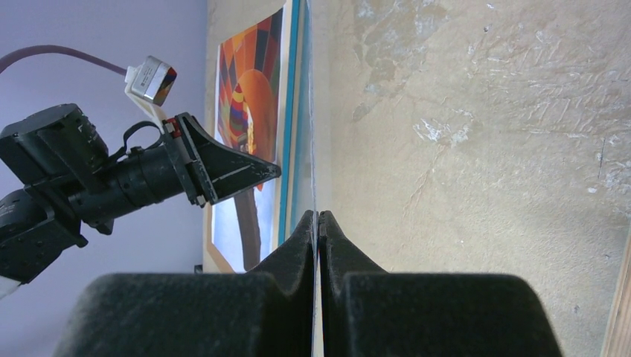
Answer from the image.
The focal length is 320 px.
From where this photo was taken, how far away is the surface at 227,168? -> 35.4 cm or so.
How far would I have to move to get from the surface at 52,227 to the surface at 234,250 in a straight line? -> I'd say 30.6 cm.
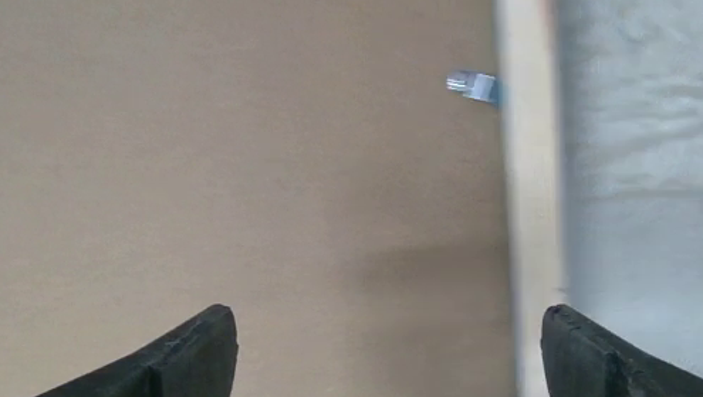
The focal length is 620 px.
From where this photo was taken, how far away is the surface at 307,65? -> 21.0 cm or so.
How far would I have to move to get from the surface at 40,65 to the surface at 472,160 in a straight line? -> I'd say 15.7 cm.
